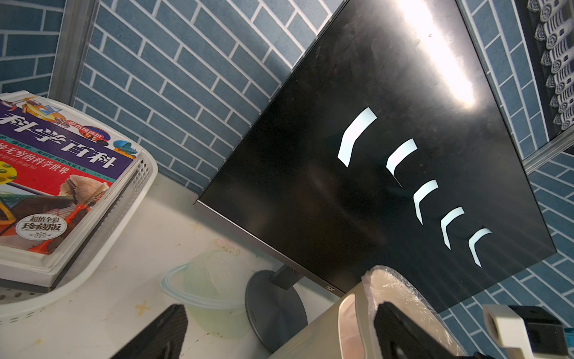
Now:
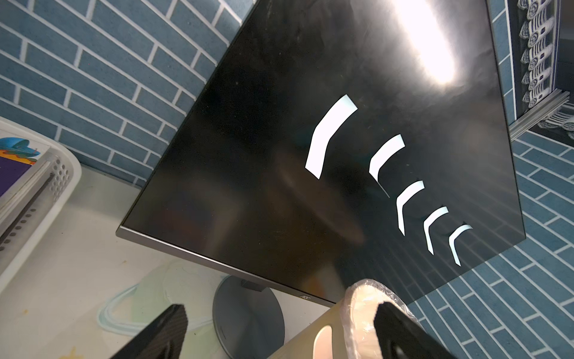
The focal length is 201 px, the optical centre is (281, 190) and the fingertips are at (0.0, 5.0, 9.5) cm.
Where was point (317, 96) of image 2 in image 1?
[346, 108]
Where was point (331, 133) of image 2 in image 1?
[356, 136]
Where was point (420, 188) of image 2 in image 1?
[434, 187]
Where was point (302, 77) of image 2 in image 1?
[336, 95]
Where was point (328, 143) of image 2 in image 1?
[353, 144]
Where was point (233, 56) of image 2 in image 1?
[291, 81]
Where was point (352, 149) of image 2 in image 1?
[373, 149]
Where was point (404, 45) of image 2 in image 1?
[412, 72]
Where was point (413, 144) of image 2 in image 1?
[425, 147]
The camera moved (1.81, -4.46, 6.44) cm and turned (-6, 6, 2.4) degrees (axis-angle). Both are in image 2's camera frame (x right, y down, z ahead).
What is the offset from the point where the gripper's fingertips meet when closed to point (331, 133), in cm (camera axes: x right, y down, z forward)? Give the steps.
Match in image 1: (356, 136)
Lens distortion: small
With the camera's turn undone = (356, 136) rotated by (6, -6, -2.4) degrees = (332, 112)
Parallax in y = 112 - 133 = -21 px
Pixels from centre = 112 - 190 = -78 px
Depth = (focal length * move down - pixels from centre * move ahead) / parallax = (201 * (-4.46) - (-78) * 6.44) / (-21) = (-896.46 - (-502.32)) / (-21) = -394.14 / (-21) = 18.8 cm
Right of the camera ~ 4.7 cm
Down from the camera ~ -5.1 cm
From the fingertips = (right, down, depth) - fingertips = (4.7, -5.1, 18.8) - (0.0, 5.0, 9.5) = (4.7, -10.1, 9.3) cm
Would the fingertips close on that exact spot? no
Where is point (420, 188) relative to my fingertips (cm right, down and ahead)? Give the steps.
Match in image 1: (434, 187)
Lens distortion: small
With the camera's turn undone = (434, 187) rotated by (6, -6, -2.4) degrees = (404, 161)
Parallax in y = 161 - 188 = -27 px
Pixels from centre = 161 - 190 = -29 px
Depth = (focal length * move down - pixels from centre * move ahead) / parallax = (201 * (-4.46) - (-29) * 6.44) / (-27) = (-896.46 - (-186.76)) / (-27) = -709.7 / (-27) = 26.3 cm
Right of the camera = (x - centre x) * depth / focal length = (420 - 281) * 26.3 / 201 = 18.2 cm
Down from the camera = (y - centre y) * depth / focal length = (188 - 190) * 26.3 / 201 = -0.3 cm
From the fingertips = (right, down, depth) - fingertips = (18.2, -0.3, 26.3) - (0.0, 5.0, 9.5) = (18.2, -5.3, 16.8) cm
Would the fingertips close on that exact spot? no
